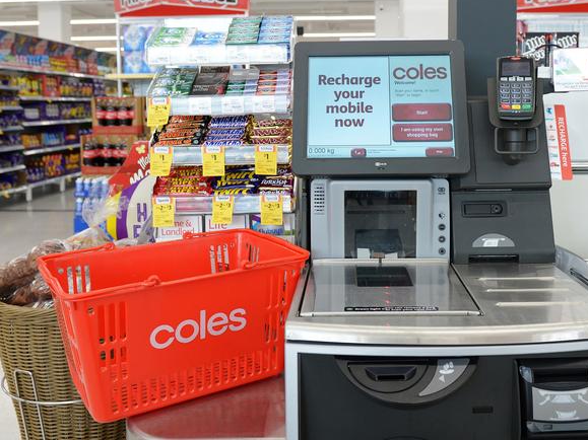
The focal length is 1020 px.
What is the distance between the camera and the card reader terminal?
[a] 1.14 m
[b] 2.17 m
b
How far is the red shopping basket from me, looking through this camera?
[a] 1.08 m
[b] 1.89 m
b
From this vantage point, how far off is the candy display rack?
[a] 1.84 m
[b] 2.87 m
b
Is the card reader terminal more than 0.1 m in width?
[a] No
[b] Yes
a
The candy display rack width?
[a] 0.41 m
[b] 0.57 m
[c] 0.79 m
a
